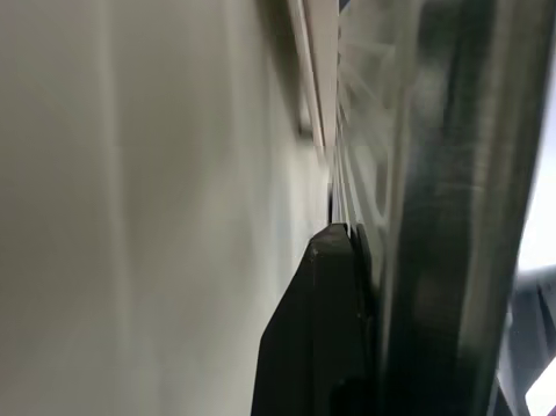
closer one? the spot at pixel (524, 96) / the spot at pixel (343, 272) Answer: spot at pixel (524, 96)
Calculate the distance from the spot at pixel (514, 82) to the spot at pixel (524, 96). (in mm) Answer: 2
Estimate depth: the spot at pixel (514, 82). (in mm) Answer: 47
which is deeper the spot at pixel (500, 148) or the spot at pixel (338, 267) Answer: spot at pixel (338, 267)
